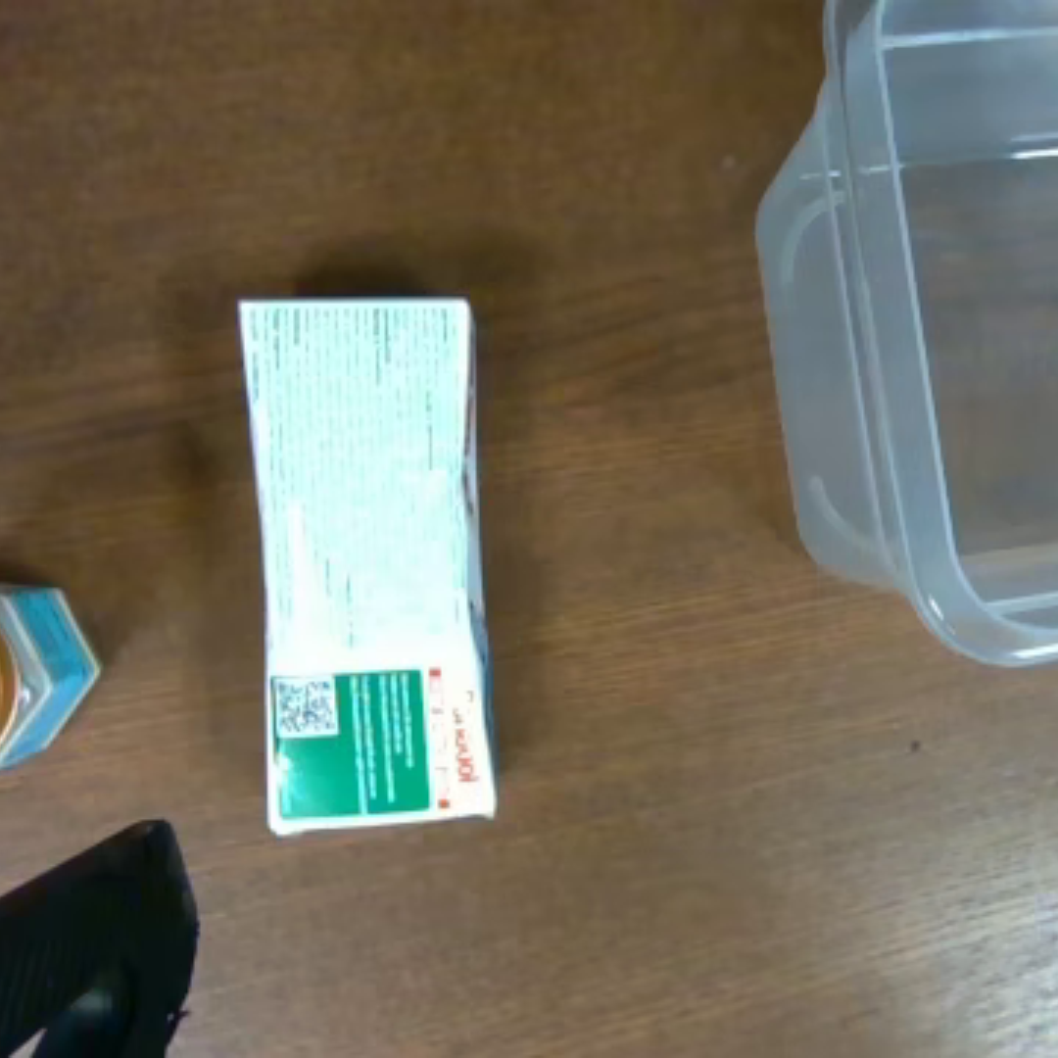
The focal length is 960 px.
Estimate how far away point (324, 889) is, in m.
0.24
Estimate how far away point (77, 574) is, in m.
0.23
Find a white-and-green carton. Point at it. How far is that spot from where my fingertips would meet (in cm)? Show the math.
Where the fingertips would meet: at (652, 869), depth ≈ 9.5 cm
White-and-green carton: at (360, 365), depth ≈ 21.3 cm
Forward = object depth − fingertip depth = 21.3 − 9.5 = 11.8 cm
Right of the fingertips ≈ -6.7 cm
Down from the fingertips ≈ -7.1 cm
Straight-line distance = √(forward² + right² + down²) = √(11.8² + (-6.7)² + (-7.1)²) = 15.3 cm
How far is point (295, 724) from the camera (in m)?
0.21
